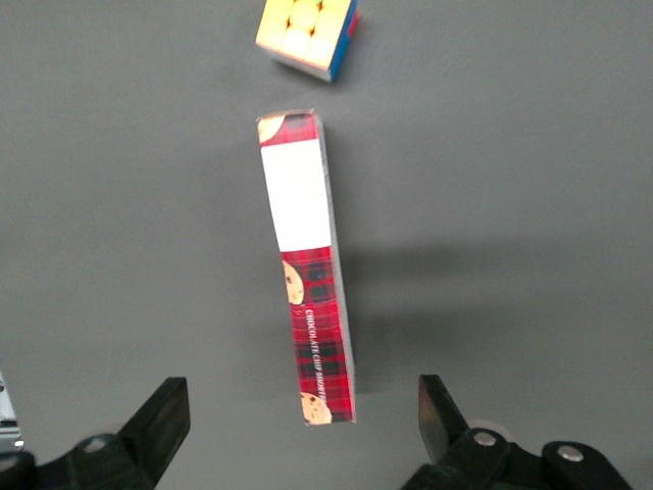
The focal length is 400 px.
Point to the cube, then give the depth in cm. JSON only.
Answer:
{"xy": [306, 35], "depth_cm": 28.0}

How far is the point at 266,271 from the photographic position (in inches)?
15.05

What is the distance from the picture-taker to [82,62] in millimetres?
351

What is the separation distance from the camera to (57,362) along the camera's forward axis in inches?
16.77

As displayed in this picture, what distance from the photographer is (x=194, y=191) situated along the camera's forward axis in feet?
1.21

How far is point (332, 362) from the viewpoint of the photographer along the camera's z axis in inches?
12.09

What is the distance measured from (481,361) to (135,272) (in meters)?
0.35

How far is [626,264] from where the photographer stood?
354 millimetres

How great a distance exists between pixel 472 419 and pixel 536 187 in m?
0.24

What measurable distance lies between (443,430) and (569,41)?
1.120ft

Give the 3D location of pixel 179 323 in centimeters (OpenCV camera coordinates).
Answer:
(-15.3, 7.4, 40.3)

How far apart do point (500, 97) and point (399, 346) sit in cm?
24.3

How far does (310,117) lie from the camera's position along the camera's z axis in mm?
268

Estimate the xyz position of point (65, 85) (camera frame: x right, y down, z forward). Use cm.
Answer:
(-23.9, -15.0, 35.7)

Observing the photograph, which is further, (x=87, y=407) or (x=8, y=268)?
(x=87, y=407)

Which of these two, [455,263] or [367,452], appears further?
[367,452]

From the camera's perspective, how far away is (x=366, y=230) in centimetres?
36.6
